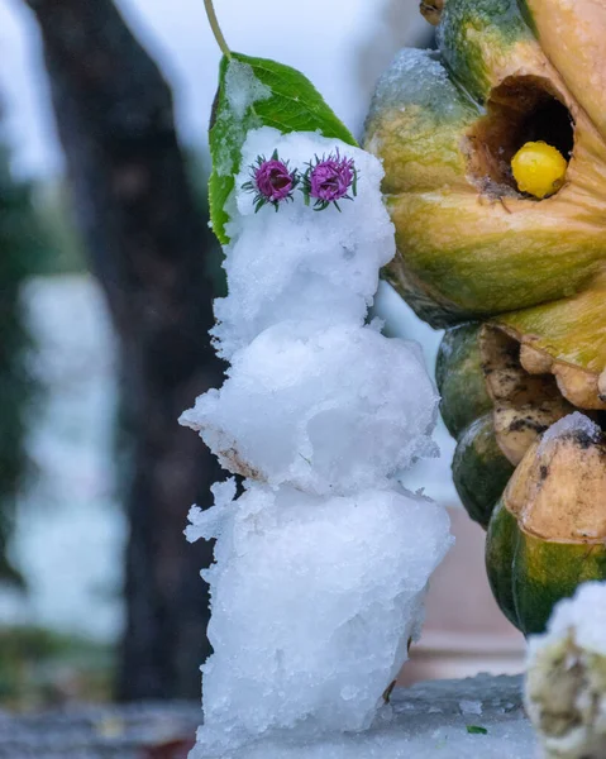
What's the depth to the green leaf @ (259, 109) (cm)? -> 71.0 centimetres
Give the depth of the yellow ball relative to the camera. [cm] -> 70.4 centimetres
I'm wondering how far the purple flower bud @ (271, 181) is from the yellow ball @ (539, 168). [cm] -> 11.3 centimetres
